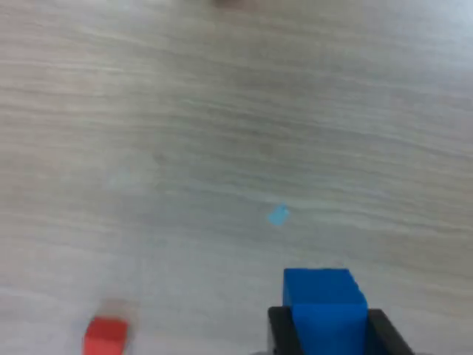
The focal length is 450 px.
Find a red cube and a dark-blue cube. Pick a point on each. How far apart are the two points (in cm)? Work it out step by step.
Red cube: pixel (106, 334), depth ≈ 31.6 cm
Dark-blue cube: pixel (322, 330), depth ≈ 14.3 cm
Difference in the image plane ≈ 13.2 cm
Depth difference = 31.6 − 14.3 = 17.3 cm
Total distance = √(difference in the image plane² + depth difference²) = √(13.2² + 17.3²) = 21.8 cm
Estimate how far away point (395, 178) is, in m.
0.295
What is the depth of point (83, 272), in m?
0.317
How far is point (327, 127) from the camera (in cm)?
28.2
